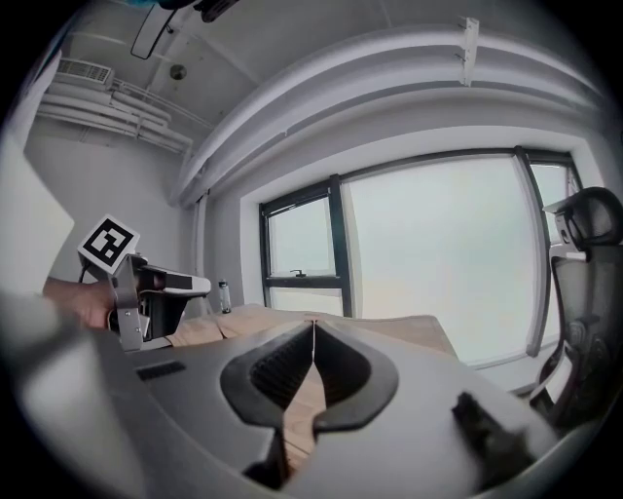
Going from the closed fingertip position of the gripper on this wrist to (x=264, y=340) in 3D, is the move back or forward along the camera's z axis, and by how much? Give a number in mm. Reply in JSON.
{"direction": "back", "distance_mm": 31}

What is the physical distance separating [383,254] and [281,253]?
1.003 metres

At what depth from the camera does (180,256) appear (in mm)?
1661

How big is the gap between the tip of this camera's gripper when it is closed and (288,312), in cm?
96.1

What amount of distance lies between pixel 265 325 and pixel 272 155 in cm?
136.2

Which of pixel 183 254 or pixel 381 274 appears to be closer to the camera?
pixel 381 274

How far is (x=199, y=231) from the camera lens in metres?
1.560

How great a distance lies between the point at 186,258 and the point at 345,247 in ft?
7.111

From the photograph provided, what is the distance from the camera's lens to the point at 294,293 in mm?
1441

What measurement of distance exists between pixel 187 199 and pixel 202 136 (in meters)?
1.049

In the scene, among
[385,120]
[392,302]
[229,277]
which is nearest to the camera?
[385,120]

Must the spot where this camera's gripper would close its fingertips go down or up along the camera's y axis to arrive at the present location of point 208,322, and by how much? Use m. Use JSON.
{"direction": "down", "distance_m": 0.426}

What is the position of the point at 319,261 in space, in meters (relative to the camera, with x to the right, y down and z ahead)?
(0.051, 0.118, 1.340)

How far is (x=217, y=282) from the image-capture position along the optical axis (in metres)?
1.626

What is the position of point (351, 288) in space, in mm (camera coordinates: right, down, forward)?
(292, 311, 1100)

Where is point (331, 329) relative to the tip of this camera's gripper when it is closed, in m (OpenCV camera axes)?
(0.019, 0.001, -0.015)

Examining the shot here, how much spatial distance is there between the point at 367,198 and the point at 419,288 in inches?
32.04

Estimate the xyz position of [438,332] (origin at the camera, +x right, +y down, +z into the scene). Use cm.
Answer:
(49.4, 33.4, 43.3)

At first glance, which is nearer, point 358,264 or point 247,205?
point 358,264

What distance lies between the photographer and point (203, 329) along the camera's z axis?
661 mm

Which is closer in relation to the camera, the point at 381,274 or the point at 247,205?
the point at 381,274

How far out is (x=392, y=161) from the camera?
38.72 inches

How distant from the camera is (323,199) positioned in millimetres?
1318

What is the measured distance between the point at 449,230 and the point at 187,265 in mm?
2946

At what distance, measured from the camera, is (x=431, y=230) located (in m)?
0.897

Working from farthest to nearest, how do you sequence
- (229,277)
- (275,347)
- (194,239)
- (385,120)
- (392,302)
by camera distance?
1. (194,239)
2. (229,277)
3. (392,302)
4. (385,120)
5. (275,347)

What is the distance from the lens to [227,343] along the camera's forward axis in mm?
67
